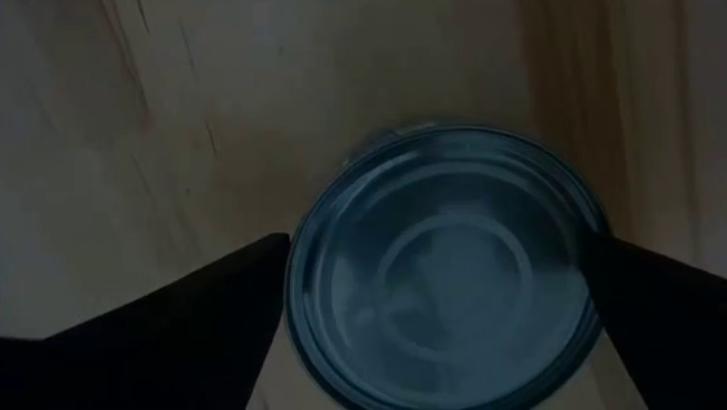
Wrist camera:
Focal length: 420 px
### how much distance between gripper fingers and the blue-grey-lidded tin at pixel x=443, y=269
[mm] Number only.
5

